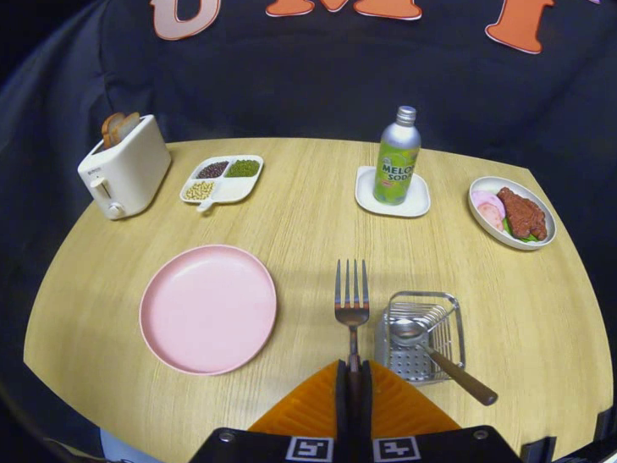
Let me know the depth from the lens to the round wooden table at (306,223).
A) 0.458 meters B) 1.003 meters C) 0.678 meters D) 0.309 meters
A
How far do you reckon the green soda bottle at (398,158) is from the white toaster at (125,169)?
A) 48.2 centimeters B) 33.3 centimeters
A
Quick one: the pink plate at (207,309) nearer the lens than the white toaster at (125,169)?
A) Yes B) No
A
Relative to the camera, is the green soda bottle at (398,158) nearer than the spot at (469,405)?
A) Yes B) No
B
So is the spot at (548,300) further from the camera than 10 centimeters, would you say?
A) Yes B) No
A
